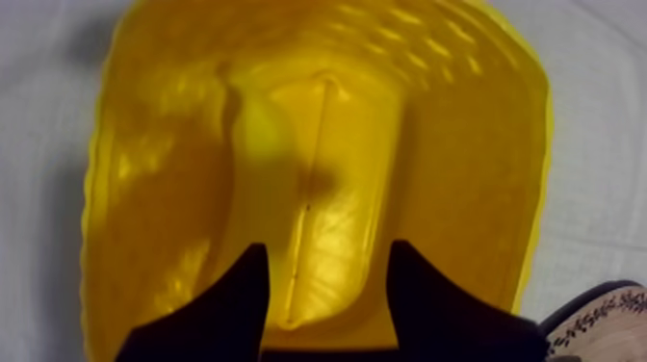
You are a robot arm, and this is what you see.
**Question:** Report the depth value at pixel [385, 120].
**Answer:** 23.9 centimetres

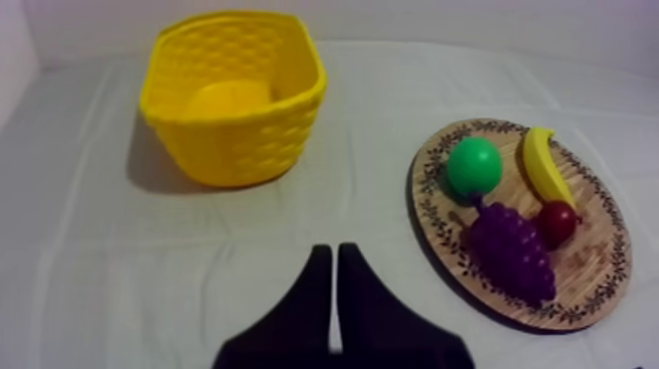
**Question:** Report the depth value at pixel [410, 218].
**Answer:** 41.0 centimetres

